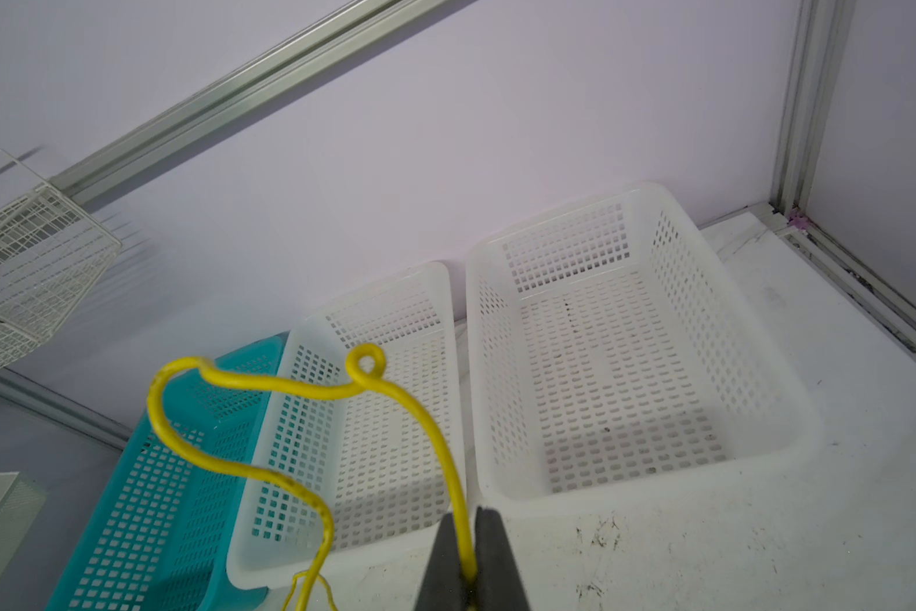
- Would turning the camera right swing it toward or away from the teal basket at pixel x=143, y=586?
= away from
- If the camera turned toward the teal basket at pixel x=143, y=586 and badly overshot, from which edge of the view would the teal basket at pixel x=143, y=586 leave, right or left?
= right
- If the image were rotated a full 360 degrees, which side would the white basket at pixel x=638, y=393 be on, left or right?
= right
